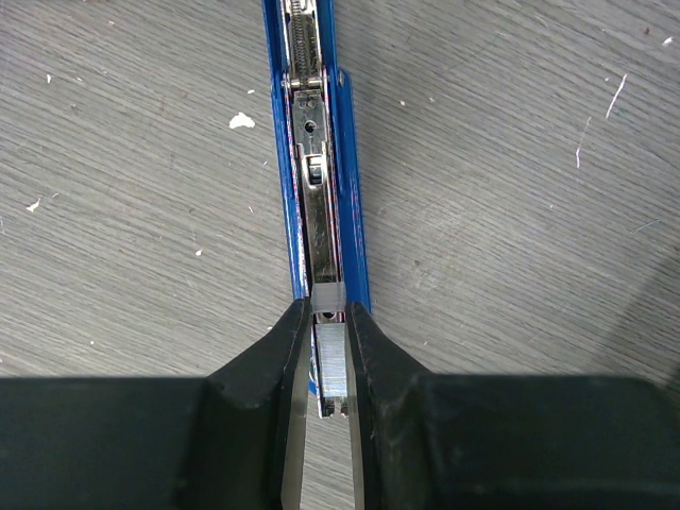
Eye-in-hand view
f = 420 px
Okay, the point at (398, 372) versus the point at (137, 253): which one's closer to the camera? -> point at (398, 372)
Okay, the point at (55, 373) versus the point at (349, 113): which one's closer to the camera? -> point at (349, 113)
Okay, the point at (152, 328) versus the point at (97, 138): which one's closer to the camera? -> point at (97, 138)
